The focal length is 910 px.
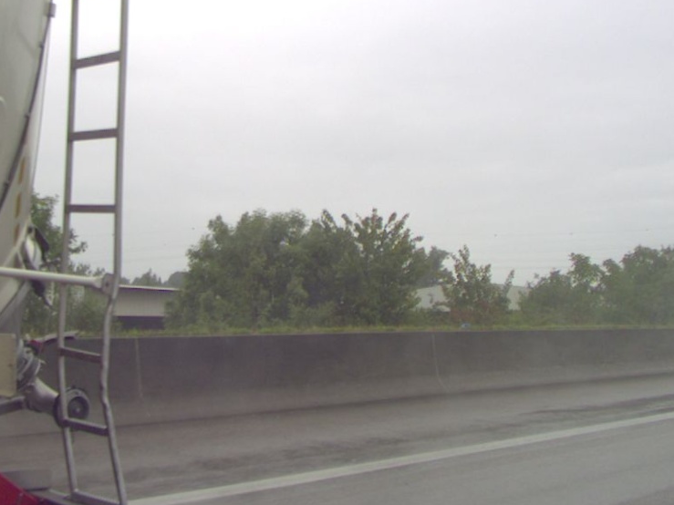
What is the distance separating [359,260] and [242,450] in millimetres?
20066

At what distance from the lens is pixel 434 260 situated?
2851 cm

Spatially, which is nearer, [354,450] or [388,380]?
[354,450]

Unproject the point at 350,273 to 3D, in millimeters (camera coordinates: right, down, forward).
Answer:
(325, 634, 27341)

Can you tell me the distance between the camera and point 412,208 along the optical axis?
2876 cm

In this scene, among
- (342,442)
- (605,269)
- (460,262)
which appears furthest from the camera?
(605,269)

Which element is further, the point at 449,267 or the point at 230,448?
the point at 449,267

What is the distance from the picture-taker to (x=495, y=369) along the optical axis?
720 inches

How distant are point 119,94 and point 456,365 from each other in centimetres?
1464

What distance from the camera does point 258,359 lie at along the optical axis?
13.4m

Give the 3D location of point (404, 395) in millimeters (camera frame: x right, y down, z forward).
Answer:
(1089, 2328, 15665)

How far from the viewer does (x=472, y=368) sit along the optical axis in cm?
1769

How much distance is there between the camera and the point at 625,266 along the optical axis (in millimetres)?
48629

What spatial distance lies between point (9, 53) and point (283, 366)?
37.1 ft

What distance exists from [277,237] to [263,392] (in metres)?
15.4

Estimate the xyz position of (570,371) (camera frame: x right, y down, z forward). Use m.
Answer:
(4.81, 2.46, 20.31)

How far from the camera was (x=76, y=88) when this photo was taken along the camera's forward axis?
297 cm

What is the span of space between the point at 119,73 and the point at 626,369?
20.6m

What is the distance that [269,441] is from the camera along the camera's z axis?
10069mm

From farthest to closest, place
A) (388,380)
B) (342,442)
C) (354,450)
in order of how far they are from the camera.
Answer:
(388,380)
(342,442)
(354,450)

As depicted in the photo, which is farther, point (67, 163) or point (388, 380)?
point (388, 380)

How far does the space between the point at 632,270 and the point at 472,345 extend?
34.4m

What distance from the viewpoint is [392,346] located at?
1600 cm
